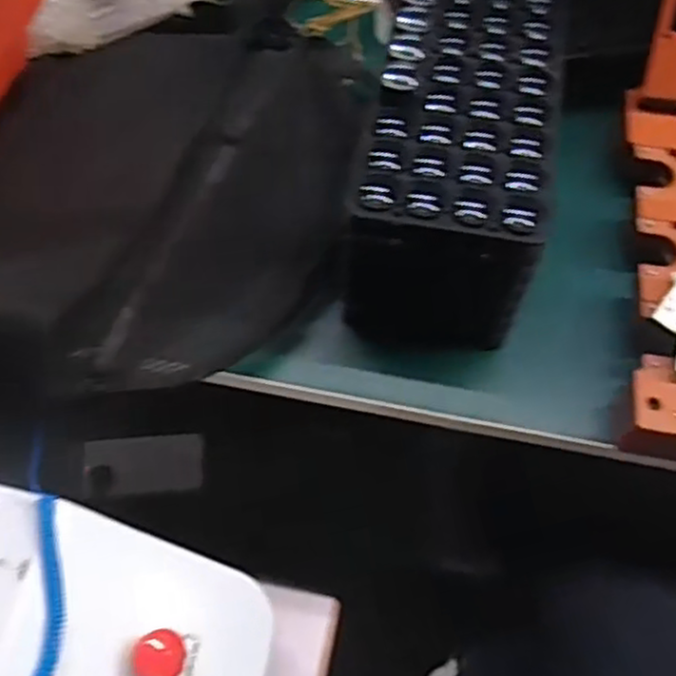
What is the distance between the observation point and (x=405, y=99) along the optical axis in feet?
1.286

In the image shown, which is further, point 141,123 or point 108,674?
point 141,123

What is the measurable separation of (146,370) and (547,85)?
0.272 m

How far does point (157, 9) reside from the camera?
0.546 m

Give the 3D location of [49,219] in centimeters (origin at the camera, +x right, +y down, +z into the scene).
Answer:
(-17.8, -7.4, 45.6)

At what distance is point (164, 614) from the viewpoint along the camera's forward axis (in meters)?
0.438

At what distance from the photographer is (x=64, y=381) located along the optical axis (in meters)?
0.427

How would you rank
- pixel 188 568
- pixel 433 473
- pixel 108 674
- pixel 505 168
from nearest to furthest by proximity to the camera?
pixel 505 168 → pixel 108 674 → pixel 188 568 → pixel 433 473

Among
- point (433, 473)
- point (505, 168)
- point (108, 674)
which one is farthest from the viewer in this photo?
point (433, 473)

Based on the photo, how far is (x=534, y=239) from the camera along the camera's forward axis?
0.351 metres

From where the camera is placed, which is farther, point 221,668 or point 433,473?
point 433,473

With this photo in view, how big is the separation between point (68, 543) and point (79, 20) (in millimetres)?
377

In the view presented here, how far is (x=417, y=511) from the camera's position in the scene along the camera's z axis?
1048 mm

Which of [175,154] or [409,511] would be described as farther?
[409,511]

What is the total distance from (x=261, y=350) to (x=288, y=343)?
0.054 ft

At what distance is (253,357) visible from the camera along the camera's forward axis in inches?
17.55

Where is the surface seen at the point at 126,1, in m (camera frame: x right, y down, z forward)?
(-0.158, -0.252, 0.547)

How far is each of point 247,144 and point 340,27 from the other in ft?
0.589

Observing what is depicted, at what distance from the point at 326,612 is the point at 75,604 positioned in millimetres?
233

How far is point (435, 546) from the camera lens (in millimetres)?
1027

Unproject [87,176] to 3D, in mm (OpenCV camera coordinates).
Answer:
(-160, -104, 471)

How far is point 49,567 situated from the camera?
1.317 ft

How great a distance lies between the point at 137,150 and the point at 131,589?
271 mm
